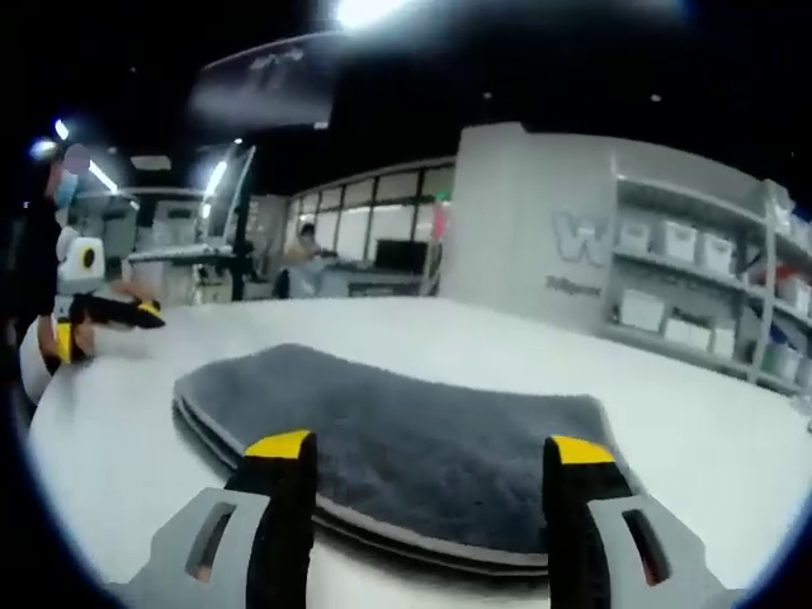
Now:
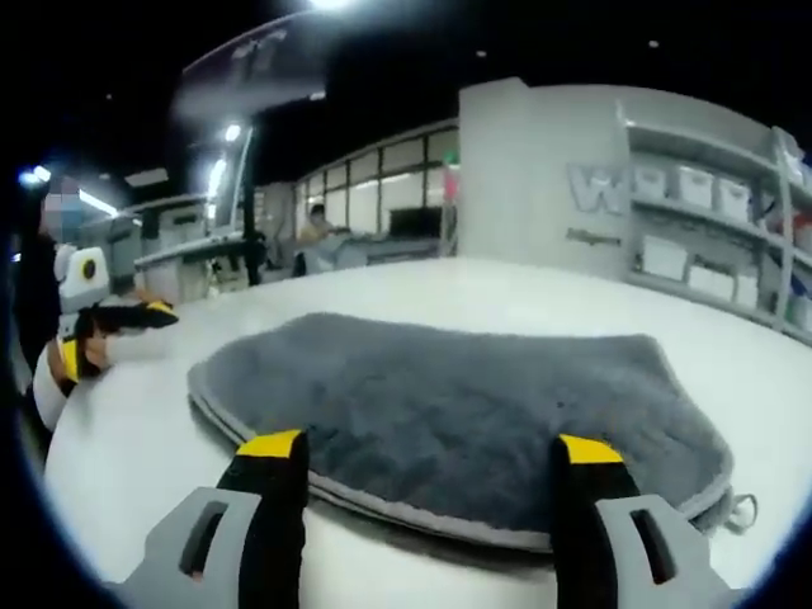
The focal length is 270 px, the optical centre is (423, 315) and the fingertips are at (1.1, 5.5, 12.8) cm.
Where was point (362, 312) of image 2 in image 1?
[335, 348]
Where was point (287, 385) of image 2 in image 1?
[266, 408]
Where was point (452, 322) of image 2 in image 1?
[414, 369]
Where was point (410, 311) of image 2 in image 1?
[381, 351]
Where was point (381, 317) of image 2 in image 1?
[351, 356]
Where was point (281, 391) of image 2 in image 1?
[260, 413]
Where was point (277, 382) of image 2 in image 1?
[256, 405]
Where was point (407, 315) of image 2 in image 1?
[377, 356]
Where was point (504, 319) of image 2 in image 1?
[465, 368]
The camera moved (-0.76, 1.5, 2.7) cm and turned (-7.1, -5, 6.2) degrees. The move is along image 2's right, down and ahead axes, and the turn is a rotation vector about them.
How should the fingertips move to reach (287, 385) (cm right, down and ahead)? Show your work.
Same point in image 1: (266, 408)
Lens distortion: too large to triangulate
Depth by eye ~ 13.8 cm
Right of the camera ~ -7.9 cm
Down from the camera ~ 4.0 cm
From the fingertips = (right, down, depth) - fingertips = (-7.9, 4.0, 13.8) - (1.1, 5.5, 12.8) = (-9.0, -1.5, 1.0) cm
Between the fingers? no
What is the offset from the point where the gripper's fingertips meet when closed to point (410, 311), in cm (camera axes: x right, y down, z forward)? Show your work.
Same point in image 1: (381, 351)
Lens distortion: small
Without the rotation = (381, 351) rotated by (7.1, 5, -6.2) degrees = (407, 320)
Disparity in y = 320 - 311 = 9 px, too small to triangulate
Depth by eye ~ 37.8 cm
Right of the camera = (x - centre x) * depth / focal length = (410 - 423) * 37.8 / 270 = -1.8 cm
Down from the camera = (y - centre y) * depth / focal length = (311 - 315) * 37.8 / 270 = -0.6 cm
From the fingertips = (right, down, depth) - fingertips = (-1.8, -0.6, 37.8) - (1.1, 5.5, 12.8) = (-2.9, -6.1, 25.0) cm
Between the fingers? no
